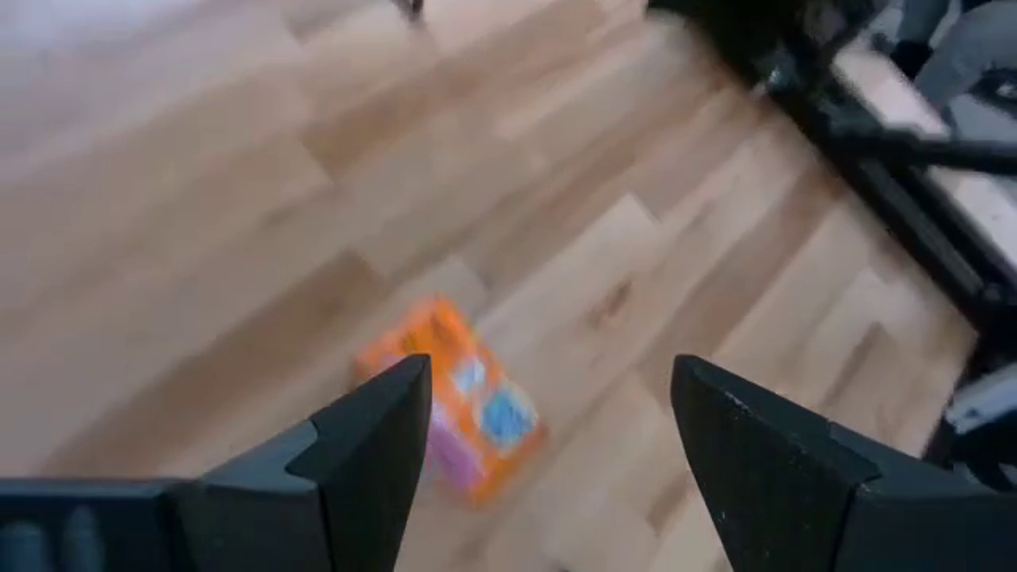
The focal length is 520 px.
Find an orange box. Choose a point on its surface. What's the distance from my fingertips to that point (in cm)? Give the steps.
Where the fingertips would meet: pixel (560, 380), depth ~ 11.0 cm
Orange box: pixel (488, 429), depth ~ 19.4 cm
Ahead = object depth - fingertip depth = 19.4 - 11.0 = 8.4 cm
Right of the fingertips ~ -1.9 cm
Down from the fingertips ~ 3.3 cm
Distance = sqrt(ahead**2 + right**2 + down**2) = sqrt(8.4**2 + (-1.9)**2 + 3.3**2) = 9.2 cm
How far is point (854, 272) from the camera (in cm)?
45.4
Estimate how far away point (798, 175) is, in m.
0.47
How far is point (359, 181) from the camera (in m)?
0.34
